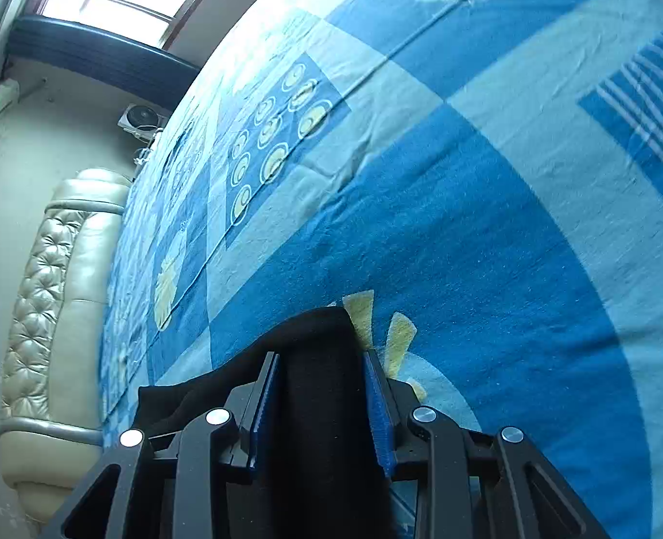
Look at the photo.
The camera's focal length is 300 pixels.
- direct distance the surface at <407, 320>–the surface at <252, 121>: 245 mm
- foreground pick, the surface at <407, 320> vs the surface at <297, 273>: the surface at <407, 320>
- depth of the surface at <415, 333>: 91 mm
